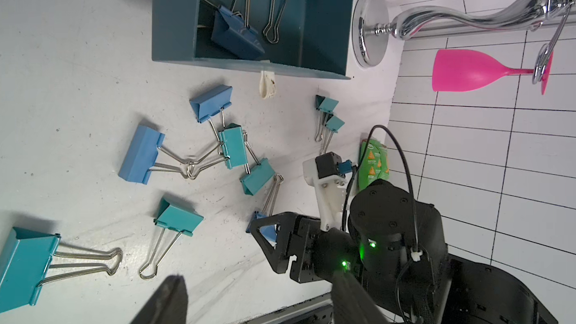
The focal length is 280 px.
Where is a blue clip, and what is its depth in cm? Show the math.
Location: (211, 102)
Opposite edges: (194, 112), (231, 93)
Span in the image = sqrt((231 - 194)**2 + (112 - 93)**2) = 42 px
Real span ~ 5.0 cm
Distance from the camera = focal length * real span / span in the image = 280 * 5.0 / 42 = 33.3 cm
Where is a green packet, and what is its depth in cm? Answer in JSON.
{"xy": [373, 170], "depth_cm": 64.8}
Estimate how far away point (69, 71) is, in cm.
22.9
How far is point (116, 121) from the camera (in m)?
0.261
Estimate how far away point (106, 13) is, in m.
0.245
